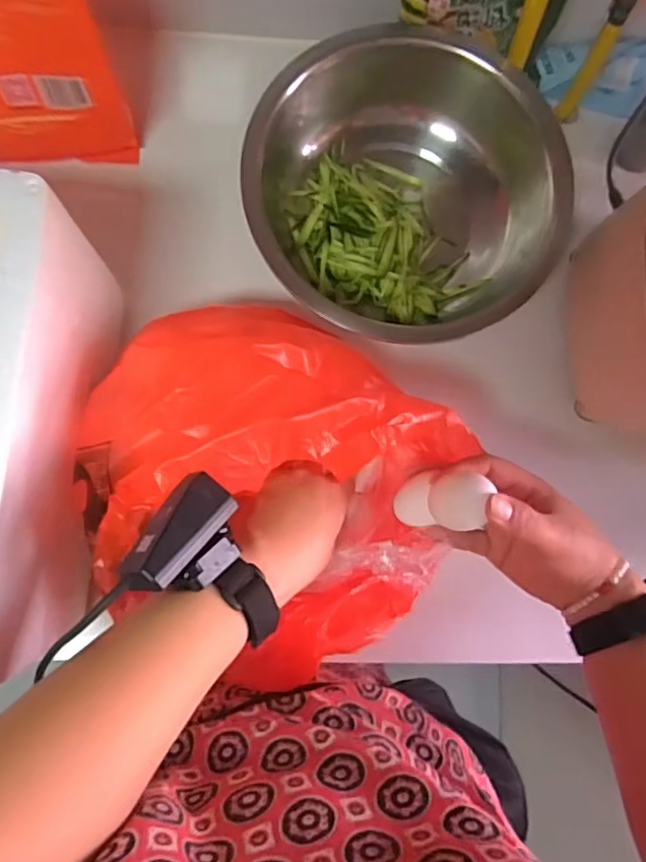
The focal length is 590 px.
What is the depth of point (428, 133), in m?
0.500
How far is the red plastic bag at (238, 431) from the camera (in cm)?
43.6
